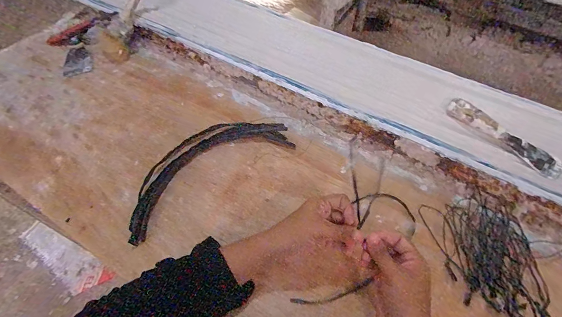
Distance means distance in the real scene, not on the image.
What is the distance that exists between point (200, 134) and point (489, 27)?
7.171ft

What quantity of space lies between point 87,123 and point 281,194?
37.8 cm

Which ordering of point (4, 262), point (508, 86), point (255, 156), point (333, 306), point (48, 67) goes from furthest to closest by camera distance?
point (508, 86) > point (4, 262) > point (48, 67) > point (255, 156) > point (333, 306)

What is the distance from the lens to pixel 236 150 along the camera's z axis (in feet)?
1.72

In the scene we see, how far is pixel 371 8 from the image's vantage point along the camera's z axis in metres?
2.04

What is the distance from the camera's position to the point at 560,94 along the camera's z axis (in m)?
1.84

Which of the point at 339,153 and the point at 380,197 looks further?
the point at 339,153

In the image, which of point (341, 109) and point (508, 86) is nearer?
point (341, 109)

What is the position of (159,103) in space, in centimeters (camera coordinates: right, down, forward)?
(-23.8, -10.7, 58.3)

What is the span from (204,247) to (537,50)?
2.34 meters

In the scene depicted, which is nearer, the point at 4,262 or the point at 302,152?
the point at 302,152

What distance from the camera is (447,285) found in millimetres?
398

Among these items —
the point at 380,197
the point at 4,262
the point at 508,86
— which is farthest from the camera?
the point at 508,86

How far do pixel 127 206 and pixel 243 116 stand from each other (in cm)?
24.8

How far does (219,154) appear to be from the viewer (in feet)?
1.69

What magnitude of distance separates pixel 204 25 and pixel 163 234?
525mm

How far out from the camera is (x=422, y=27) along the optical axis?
2046 millimetres

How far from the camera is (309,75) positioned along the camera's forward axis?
73.7 cm

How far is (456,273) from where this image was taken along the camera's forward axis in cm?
40.6

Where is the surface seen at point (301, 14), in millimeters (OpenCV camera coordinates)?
(164, -1163, 2397)

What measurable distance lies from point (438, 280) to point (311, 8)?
246.2 cm

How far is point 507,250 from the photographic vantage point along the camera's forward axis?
1.376ft

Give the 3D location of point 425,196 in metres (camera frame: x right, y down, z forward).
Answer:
(0.229, 0.059, 0.472)
